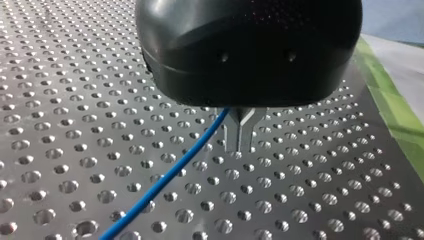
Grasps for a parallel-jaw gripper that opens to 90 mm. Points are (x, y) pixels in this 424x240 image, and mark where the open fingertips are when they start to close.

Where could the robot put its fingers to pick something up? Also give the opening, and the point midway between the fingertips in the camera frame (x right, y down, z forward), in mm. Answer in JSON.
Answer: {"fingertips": [[177, 150], [209, 173]], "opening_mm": 25, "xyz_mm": [-13, 18, 173]}

